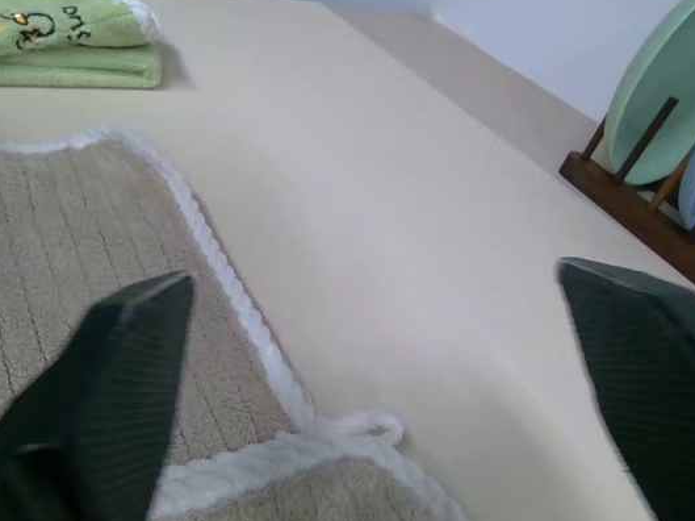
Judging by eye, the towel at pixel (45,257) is 0.217 m from the camera.
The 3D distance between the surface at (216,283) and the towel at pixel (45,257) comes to 0.074 m.
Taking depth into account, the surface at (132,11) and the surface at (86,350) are 0.365 m apart.
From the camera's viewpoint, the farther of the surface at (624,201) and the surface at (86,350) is the surface at (624,201).
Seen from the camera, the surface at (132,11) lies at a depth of 0.355 m.
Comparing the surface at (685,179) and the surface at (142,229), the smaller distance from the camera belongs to the surface at (142,229).
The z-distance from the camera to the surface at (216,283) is 0.237 m.
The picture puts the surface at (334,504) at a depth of 0.171 m.
